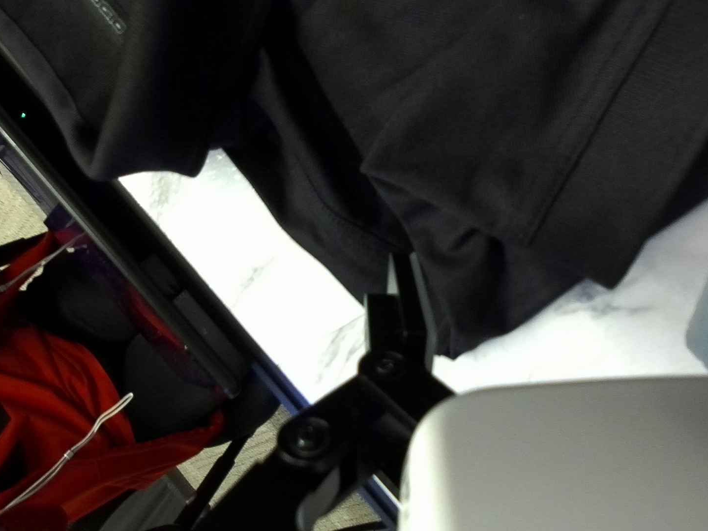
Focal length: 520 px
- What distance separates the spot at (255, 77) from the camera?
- 19.3 cm
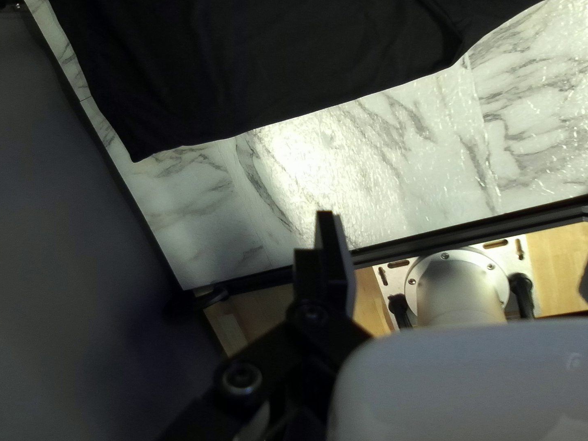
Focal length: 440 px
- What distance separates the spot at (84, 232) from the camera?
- 56.9 cm
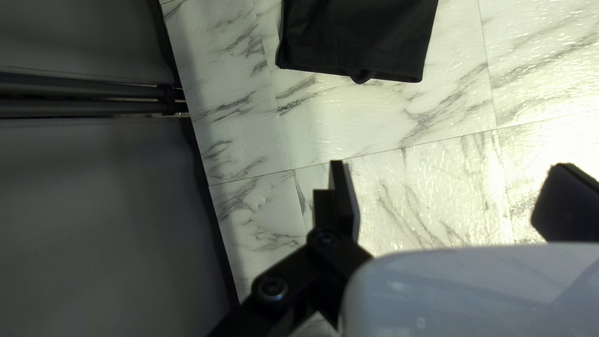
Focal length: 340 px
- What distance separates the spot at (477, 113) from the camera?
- 47.7 cm
